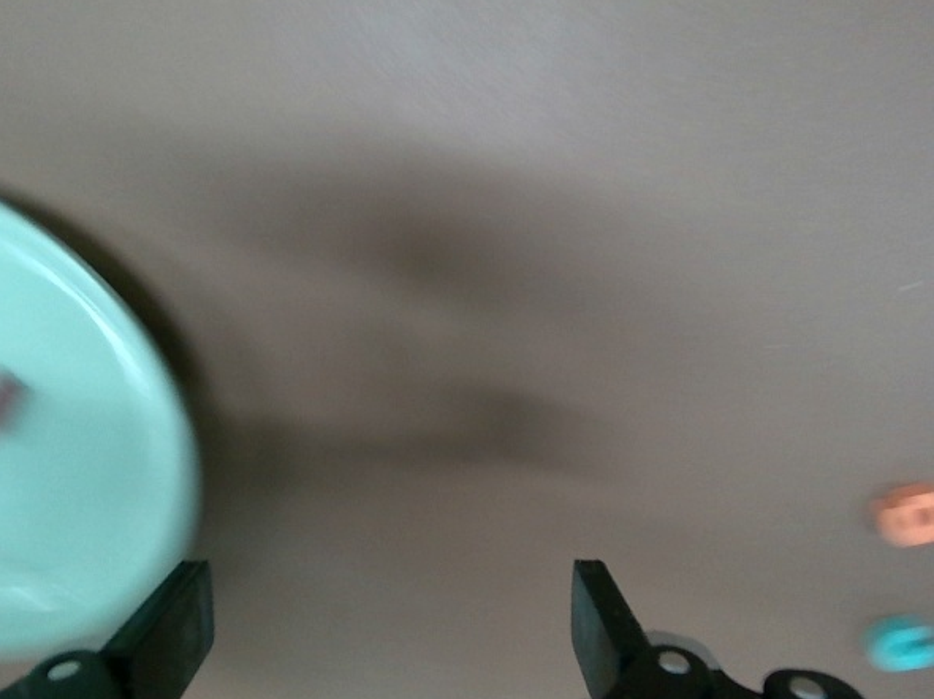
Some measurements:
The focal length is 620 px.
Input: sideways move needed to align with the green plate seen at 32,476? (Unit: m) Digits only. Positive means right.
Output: -0.151
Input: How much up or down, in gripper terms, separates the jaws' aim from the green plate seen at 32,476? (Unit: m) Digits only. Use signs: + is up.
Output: 0.001
